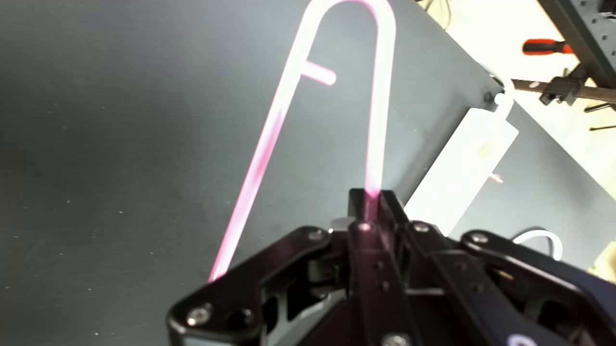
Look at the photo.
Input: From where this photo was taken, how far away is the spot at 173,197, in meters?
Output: 0.37 m
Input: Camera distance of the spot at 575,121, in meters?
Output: 1.54 m
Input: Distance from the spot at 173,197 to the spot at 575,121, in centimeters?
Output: 177 cm
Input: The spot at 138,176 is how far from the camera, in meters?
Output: 0.35 m
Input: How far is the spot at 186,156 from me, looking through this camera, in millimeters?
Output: 355 mm
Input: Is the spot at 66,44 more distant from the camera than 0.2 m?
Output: yes
